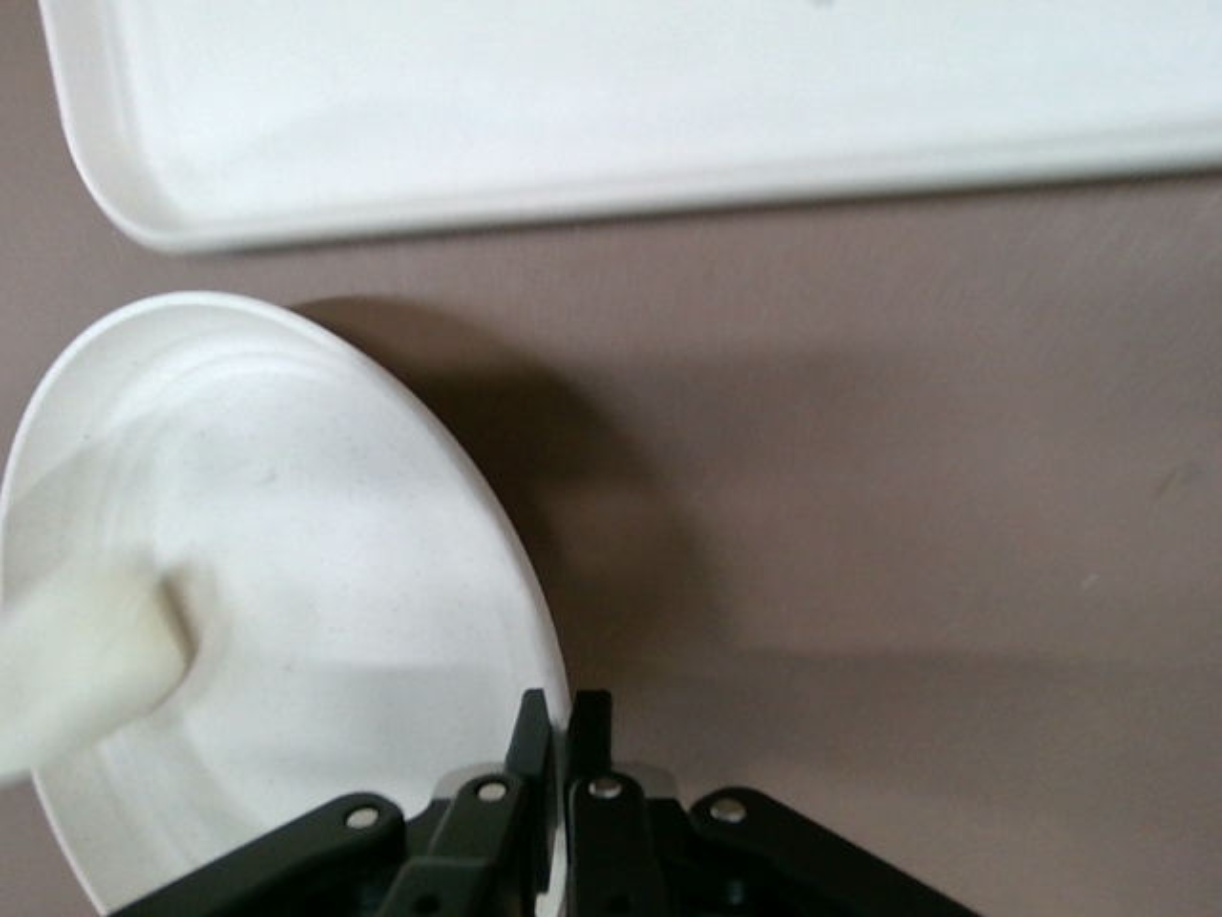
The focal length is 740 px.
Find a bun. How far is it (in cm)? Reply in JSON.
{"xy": [77, 660], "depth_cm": 19.9}
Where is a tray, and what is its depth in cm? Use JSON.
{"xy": [575, 115], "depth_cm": 15.5}
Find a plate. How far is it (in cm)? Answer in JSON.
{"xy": [346, 575], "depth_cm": 18.9}
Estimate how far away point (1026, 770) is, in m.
0.15
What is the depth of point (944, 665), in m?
0.15
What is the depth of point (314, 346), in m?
0.17
